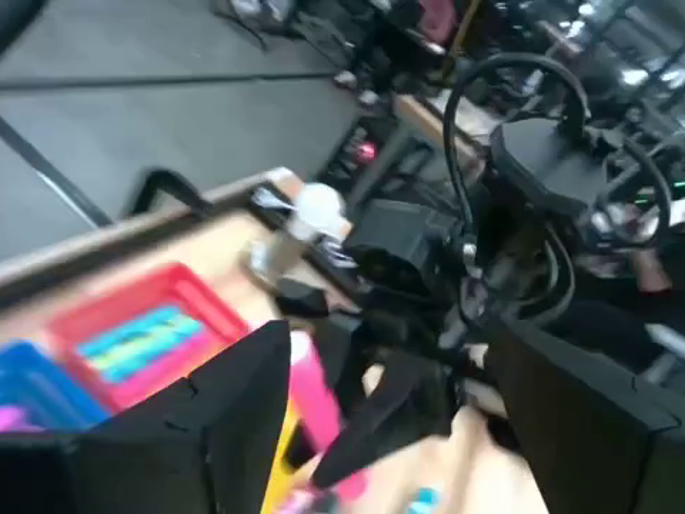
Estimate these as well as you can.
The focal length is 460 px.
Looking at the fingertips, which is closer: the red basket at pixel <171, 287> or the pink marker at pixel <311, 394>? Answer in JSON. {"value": "pink marker"}
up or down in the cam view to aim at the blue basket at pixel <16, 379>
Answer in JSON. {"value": "down"}
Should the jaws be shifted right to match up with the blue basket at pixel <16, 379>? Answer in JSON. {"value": false}
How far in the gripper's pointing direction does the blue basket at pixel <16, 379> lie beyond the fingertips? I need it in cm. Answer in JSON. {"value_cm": 20.2}
